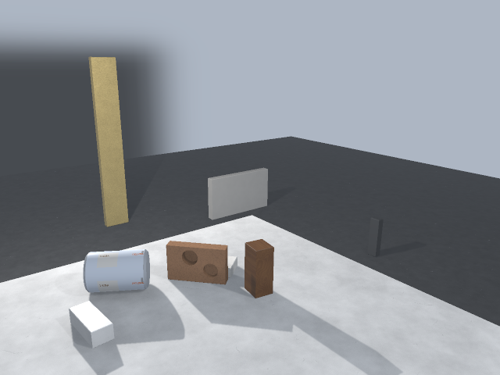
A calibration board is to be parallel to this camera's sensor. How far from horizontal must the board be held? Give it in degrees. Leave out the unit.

73

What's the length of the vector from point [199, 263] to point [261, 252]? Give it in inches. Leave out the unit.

5.4

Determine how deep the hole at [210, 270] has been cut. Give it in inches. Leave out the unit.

0.4

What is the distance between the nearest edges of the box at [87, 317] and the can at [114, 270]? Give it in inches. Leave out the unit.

1.9

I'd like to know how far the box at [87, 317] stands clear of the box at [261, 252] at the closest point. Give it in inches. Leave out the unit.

9.9

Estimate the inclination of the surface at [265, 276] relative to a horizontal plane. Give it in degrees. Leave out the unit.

90

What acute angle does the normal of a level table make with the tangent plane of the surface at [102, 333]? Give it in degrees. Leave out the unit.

1

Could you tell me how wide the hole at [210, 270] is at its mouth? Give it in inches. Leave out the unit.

1.2

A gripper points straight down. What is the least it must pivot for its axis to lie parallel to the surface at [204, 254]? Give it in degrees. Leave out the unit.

0

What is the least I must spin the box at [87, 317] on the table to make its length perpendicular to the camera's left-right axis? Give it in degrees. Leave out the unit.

43

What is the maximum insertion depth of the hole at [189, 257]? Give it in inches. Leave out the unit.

0.7

